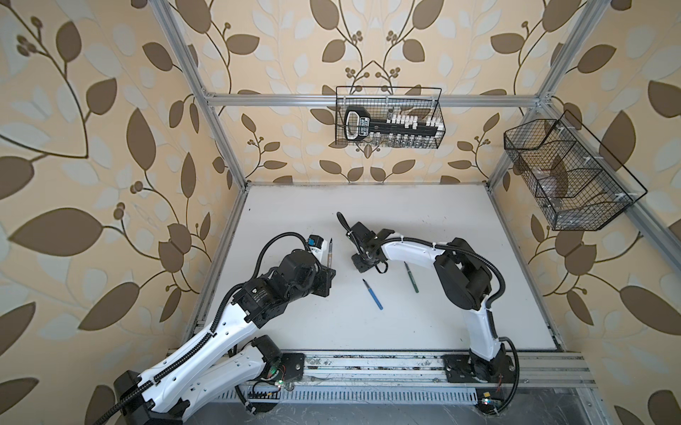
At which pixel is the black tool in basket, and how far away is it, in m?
(359, 124), 0.846 m
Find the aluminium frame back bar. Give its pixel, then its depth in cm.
(210, 100), 93.0 cm
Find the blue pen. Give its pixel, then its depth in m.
(373, 295), 0.885 m
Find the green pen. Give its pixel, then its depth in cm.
(417, 290), 89.9 cm
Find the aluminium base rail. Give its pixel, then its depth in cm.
(460, 371), 72.7 cm
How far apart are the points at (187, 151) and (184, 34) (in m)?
0.35
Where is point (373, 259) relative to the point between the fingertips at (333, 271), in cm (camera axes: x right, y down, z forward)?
11.0, -4.1, -2.9
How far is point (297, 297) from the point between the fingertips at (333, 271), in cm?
18.0
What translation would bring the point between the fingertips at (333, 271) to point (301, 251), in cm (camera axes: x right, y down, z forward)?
-5.8, -8.4, -17.2
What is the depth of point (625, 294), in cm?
66.2
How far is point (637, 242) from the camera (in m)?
0.63
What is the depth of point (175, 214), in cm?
80.8
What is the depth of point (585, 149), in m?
0.73
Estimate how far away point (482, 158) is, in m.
1.15
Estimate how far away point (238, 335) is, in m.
0.47
